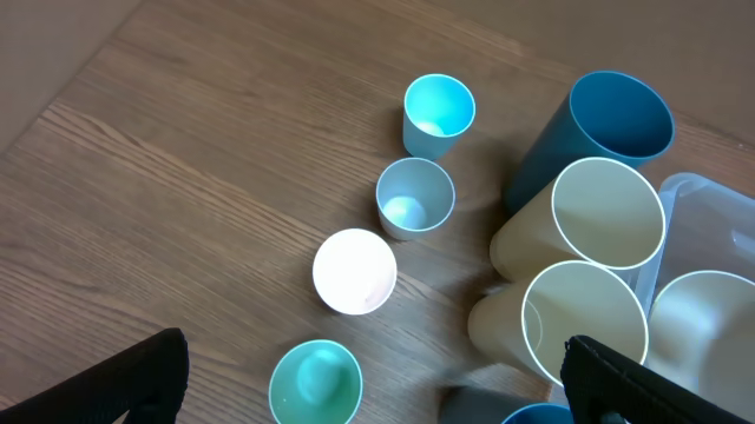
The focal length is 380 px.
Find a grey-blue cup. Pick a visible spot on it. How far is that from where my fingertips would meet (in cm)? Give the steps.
Where the fingertips would meet: at (375, 348), depth ≈ 9.5 cm
Grey-blue cup: at (415, 193), depth ≈ 43.9 cm
Ahead = object depth − fingertip depth = 43.9 − 9.5 = 34.4 cm
Right of the fingertips ≈ 4.3 cm
Down from the fingertips ≈ -5.6 cm
Total distance = √(ahead² + right² + down²) = √(34.4² + 4.3² + (-5.6)²) = 35.1 cm
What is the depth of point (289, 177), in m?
0.46
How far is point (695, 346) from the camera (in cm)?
42.9
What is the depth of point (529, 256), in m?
0.35
